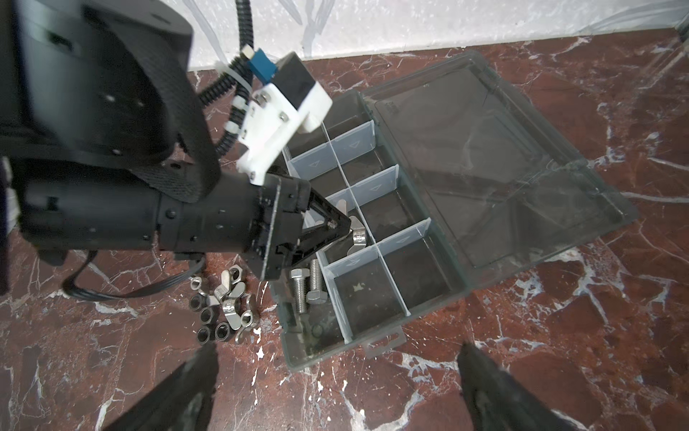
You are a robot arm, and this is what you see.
Along the approach direction, how far is the silver screw at x=300, y=289 past the fingertips? Tell me briefly. Something like 169 millimetres.
Is the silver screw at x=300, y=289 on the left or right of the gripper as seen in the photo? Answer in a sentence. It's left for the silver screw at x=300, y=289.
What distance along the pointing axis separates the jaws from the dark-grey organizer box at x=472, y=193? Answer in a sentence. It's 233 millimetres.
How far should the hand move laterally to line up with the lid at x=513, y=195? Tell me briefly. 228 millimetres right.
What is the depth value of the lid? Answer in a sentence. The lid sits about 306 millimetres away.
Is the dark-grey organizer box sitting left or right of the fingertips? Tell me briefly. Right, I think.
